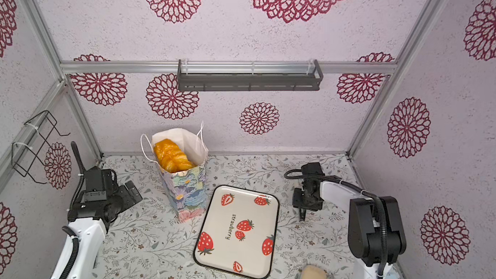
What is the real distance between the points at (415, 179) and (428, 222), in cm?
14.9
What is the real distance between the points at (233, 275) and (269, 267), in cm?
12.3
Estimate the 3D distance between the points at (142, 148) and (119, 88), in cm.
38.2
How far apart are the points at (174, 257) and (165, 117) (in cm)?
57.5
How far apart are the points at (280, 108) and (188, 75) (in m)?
0.41
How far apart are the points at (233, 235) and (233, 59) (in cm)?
62.7
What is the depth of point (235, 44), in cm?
90.3
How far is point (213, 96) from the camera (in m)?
1.06
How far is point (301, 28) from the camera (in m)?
0.86
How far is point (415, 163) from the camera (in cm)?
90.8
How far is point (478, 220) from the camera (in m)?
0.69
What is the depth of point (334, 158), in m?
1.23
